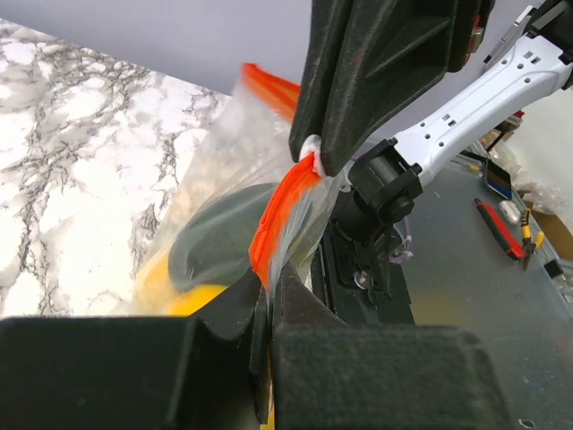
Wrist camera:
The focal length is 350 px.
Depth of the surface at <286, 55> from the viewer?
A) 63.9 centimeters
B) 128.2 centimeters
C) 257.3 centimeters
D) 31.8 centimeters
A) 63.9 centimeters
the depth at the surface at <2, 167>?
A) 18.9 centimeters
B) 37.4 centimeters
B) 37.4 centimeters
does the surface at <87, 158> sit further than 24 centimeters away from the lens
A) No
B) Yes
B) Yes
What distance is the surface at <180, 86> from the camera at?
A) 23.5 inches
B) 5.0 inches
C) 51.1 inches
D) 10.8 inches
A) 23.5 inches
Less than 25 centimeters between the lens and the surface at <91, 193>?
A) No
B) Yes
A) No
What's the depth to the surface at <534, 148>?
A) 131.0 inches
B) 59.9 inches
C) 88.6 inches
C) 88.6 inches
